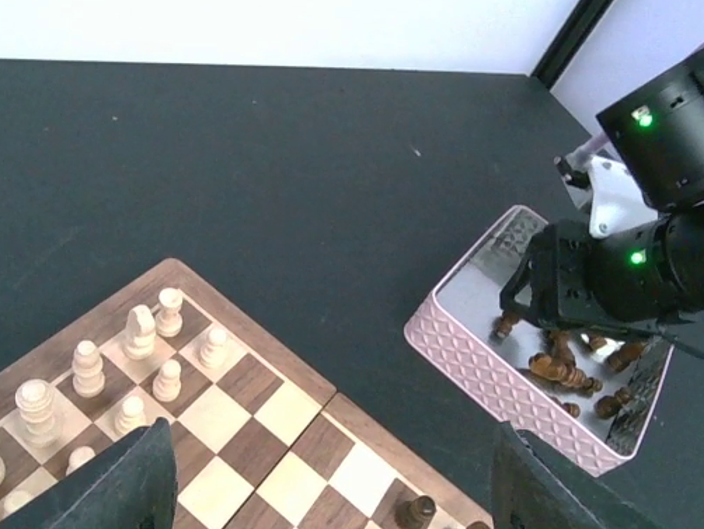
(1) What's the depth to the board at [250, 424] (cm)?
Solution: Somewhere near 31.1 cm.
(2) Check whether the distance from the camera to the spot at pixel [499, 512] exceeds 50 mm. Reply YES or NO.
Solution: YES
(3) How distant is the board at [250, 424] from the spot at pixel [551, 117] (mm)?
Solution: The distance is about 618 mm.
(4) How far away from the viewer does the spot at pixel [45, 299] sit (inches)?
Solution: It's 13.5 in away.
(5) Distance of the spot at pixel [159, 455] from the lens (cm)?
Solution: Its depth is about 8.7 cm.
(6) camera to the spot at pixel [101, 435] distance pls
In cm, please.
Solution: It's about 28.0 cm away.
